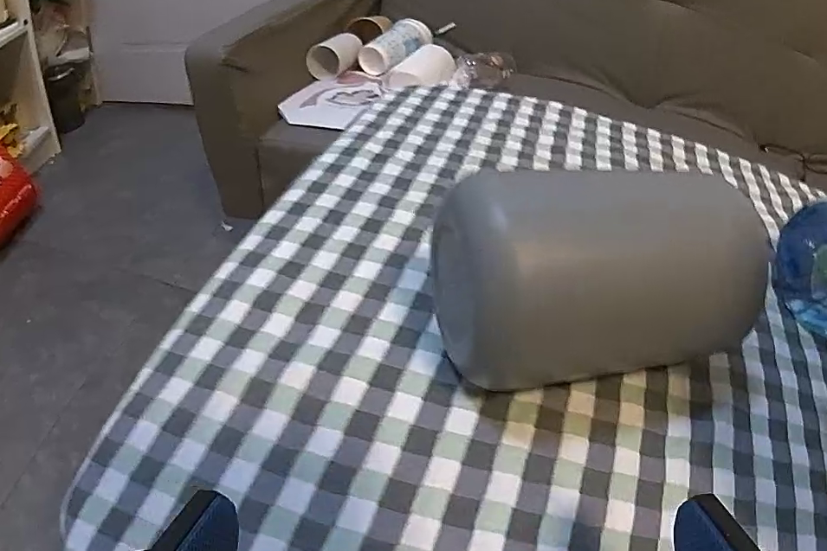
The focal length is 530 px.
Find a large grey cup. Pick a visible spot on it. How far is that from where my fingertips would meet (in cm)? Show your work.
Where the fingertips would meet: pixel (454, 483), depth: about 13.1 cm
Large grey cup: pixel (597, 273), depth: about 14.2 cm
Ahead = object depth - fingertip depth = 14.2 - 13.1 = 1.1 cm
Right of the fingertips: about 3.9 cm
Down from the fingertips: about -5.4 cm
Distance = sqrt(ahead^2 + right^2 + down^2) = sqrt(1.1^2 + 3.9^2 + (-5.4)^2) = 6.8 cm
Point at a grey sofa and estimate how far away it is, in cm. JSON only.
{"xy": [649, 14], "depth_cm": 85.6}
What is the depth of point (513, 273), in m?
0.136
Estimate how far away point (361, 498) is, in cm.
14.9
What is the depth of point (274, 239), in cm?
22.3
